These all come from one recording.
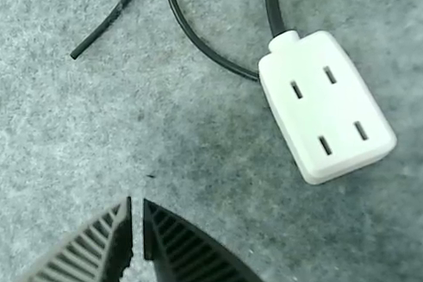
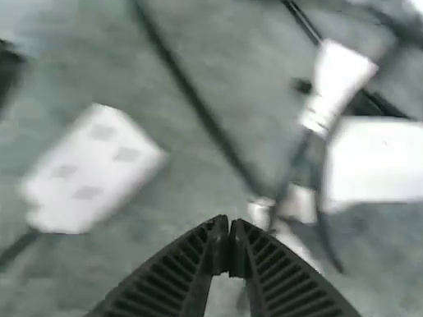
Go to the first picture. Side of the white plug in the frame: right.
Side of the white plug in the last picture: left.
